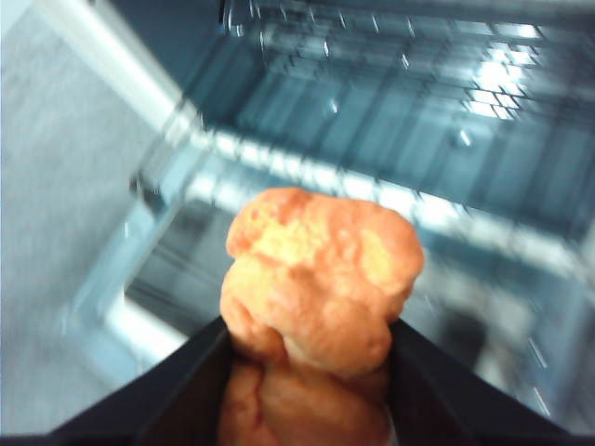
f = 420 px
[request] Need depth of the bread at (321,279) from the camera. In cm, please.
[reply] It's 9.7 cm away.
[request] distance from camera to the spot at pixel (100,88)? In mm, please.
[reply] It's about 467 mm away.
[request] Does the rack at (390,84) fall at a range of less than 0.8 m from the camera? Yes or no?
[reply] yes
